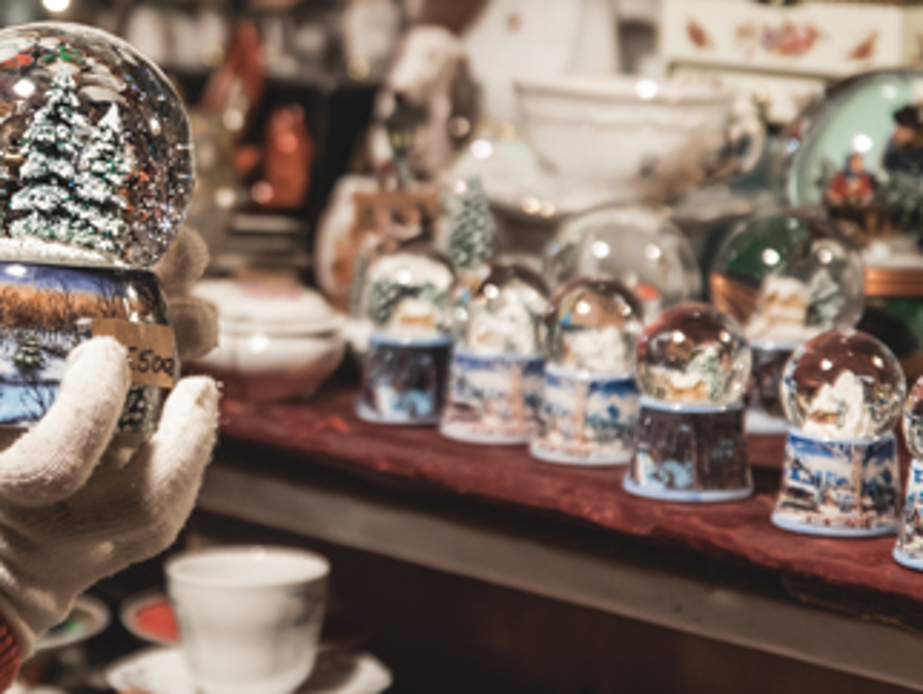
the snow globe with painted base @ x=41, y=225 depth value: 113.7 centimeters
